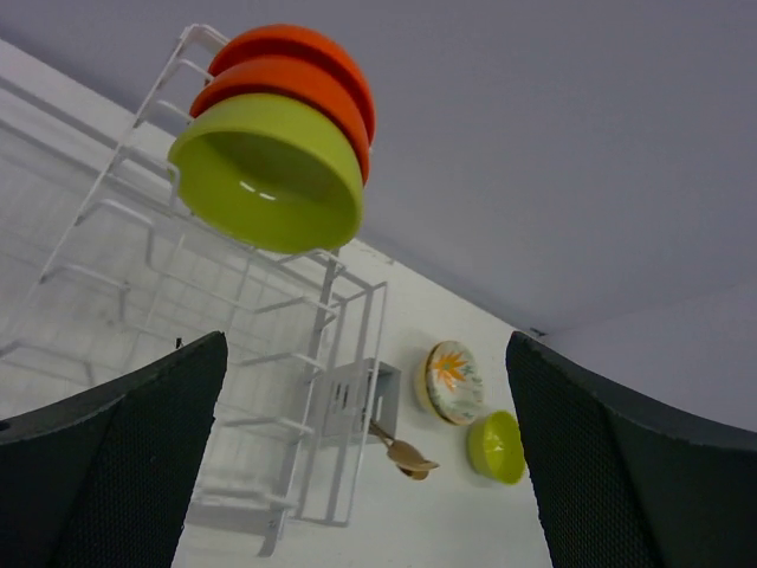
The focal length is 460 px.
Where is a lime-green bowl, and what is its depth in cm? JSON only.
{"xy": [269, 170], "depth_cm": 28.9}
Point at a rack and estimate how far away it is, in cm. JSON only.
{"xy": [114, 277], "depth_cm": 46.0}
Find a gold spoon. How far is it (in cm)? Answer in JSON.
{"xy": [400, 452], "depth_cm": 44.0}
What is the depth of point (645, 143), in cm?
52.7
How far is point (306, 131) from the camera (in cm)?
23.0
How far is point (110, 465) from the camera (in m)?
0.088
